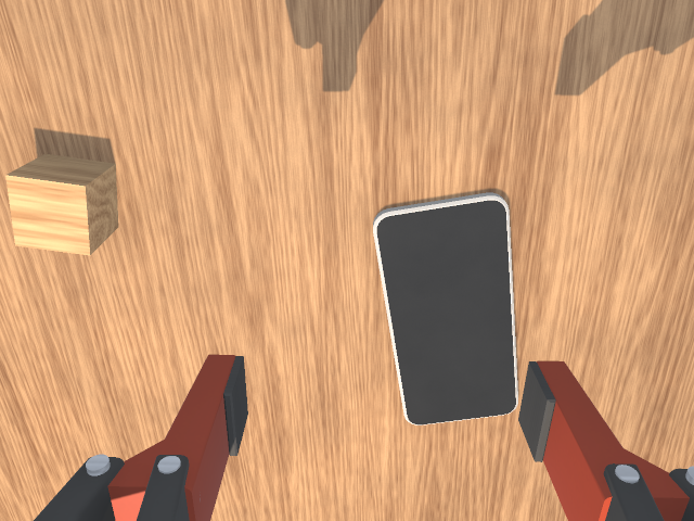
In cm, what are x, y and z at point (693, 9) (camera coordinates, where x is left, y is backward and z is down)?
(-16.7, -26.5, -12.1)

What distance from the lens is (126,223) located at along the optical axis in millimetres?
319

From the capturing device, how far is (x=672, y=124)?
0.289 metres

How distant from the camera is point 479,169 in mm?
302

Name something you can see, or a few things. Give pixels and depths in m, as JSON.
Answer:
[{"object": "phone", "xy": [450, 306], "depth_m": 0.331}, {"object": "block", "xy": [63, 203], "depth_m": 0.273}]

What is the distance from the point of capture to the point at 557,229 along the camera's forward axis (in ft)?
1.040

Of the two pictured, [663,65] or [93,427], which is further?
[93,427]

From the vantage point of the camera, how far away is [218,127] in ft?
0.963

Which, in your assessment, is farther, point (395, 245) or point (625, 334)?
point (625, 334)

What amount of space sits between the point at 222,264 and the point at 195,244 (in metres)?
0.020

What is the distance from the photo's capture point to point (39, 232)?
280mm

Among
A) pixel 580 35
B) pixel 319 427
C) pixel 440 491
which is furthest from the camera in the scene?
pixel 440 491

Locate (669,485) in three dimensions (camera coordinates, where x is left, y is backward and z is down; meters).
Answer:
(-0.068, -0.116, 0.047)

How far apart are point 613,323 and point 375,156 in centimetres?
18.5

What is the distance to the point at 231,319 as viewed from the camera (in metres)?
0.347

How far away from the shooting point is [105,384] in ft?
1.220

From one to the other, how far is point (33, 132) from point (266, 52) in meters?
0.135

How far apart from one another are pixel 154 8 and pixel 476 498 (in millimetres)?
387
